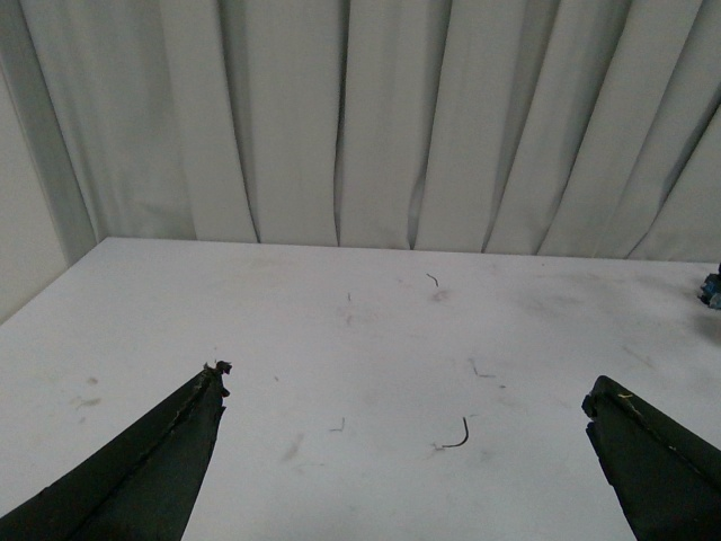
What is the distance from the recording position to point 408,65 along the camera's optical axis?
53.9 centimetres

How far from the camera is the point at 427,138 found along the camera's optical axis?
59.9 cm

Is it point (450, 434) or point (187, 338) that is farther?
point (187, 338)

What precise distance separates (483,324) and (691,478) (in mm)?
497

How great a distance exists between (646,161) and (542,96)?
0.588ft

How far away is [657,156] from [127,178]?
737 millimetres

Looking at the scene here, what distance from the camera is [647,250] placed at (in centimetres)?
70.0

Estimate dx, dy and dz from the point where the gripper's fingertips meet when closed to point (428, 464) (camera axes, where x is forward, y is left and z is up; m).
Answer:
(0.280, -0.048, -0.139)

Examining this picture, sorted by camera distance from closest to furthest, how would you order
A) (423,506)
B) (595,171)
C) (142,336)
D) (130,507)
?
1. (130,507)
2. (423,506)
3. (142,336)
4. (595,171)

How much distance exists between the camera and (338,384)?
459 mm

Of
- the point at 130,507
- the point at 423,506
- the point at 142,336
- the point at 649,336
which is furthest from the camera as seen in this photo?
the point at 649,336

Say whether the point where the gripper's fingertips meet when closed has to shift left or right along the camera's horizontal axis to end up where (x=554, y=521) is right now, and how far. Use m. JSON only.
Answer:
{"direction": "right", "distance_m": 0.140}

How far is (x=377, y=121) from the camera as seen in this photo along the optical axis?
0.581 meters

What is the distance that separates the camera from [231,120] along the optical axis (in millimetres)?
580

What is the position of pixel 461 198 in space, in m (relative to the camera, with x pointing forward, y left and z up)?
(0.645, -0.144, 0.112)

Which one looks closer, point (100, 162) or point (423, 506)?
point (423, 506)

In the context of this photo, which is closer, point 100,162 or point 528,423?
point 528,423

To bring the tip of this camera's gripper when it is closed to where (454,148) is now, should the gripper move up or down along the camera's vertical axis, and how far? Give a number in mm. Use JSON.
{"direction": "up", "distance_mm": 192}

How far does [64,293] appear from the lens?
57.8 centimetres

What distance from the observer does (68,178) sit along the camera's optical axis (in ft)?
2.026

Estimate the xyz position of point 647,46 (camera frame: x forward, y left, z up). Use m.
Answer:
(0.511, -0.328, 0.264)

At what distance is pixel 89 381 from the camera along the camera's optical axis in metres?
0.450

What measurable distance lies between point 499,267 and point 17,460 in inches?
23.87

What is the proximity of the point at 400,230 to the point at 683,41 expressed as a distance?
1.330 ft

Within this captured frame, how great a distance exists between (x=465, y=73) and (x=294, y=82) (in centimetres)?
20.9

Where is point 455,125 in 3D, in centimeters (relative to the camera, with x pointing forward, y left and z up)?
(57.6, -12.1, 19.4)

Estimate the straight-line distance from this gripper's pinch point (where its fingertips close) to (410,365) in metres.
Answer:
0.397
